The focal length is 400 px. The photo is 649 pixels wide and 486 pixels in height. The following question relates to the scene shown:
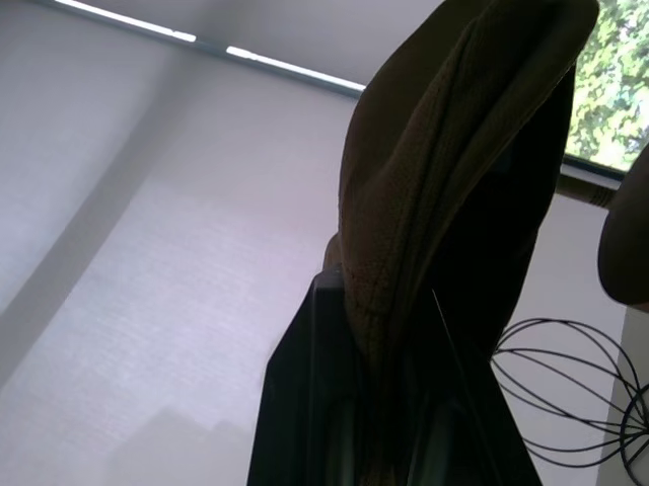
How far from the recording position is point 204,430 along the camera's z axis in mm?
585

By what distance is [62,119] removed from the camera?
0.813 meters

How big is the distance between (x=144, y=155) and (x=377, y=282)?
2.719 feet

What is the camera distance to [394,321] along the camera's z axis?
0.211 ft

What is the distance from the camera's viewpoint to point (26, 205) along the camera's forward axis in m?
0.734

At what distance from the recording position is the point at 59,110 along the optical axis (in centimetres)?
82.1

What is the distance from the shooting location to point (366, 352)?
65mm

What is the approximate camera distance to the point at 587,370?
59.6cm

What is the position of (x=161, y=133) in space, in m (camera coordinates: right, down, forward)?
(-0.331, -0.228, 0.806)

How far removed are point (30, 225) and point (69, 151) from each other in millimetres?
167

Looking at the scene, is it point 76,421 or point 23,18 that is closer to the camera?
point 76,421

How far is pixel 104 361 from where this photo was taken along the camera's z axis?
2.033 ft

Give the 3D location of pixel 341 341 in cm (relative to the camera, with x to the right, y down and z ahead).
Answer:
(0.3, 1.5, 6.4)

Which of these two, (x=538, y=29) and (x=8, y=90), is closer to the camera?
(x=538, y=29)

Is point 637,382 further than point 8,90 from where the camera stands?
No

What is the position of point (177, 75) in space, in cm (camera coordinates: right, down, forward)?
(-32.1, -37.3, 86.7)

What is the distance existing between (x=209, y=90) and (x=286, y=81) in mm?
167

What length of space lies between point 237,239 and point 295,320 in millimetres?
664

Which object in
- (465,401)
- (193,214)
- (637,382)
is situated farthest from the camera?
(193,214)

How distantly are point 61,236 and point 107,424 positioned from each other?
345 mm

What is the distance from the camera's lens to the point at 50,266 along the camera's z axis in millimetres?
685

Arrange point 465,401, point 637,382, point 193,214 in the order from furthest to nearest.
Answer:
point 193,214 → point 637,382 → point 465,401

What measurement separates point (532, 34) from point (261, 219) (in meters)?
0.684
